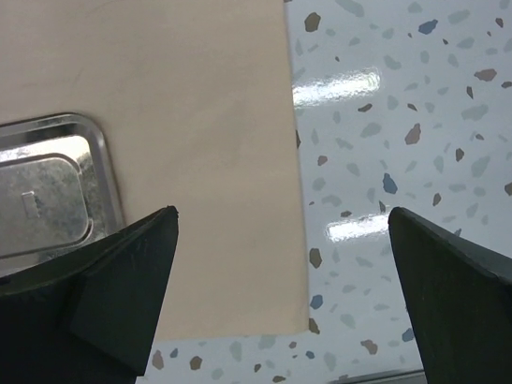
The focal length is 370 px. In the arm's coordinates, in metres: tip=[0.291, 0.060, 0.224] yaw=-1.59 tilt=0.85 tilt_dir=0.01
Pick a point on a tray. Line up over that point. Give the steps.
Tray: at (49, 197)
Where the gripper would land: (291, 185)
Gap right in the image ≈ -0.241 m
Gap up in the image ≈ -0.012 m
Image right, in the arm's axes = (cos(yaw), sin(yaw)) = (cos(-1.59), sin(-1.59)) = (-0.019, -1.000)
Image up, in the arm's axes = (-sin(yaw), cos(yaw)) = (1.000, -0.019)
Move = gap right × image right + gap up × image up = -0.241 × (-0.019, -1.000) + (-0.012) × (1.000, -0.019) = (-0.007, 0.241) m
Target = tip + move = (0.291, 0.060) + (-0.007, 0.241) = (0.284, 0.301) m
Distance to move = √((-0.007)² + 0.241²) = 0.241 m
Lined up already (within 0.02 m)? 0.241 ≥ 0.02, so no
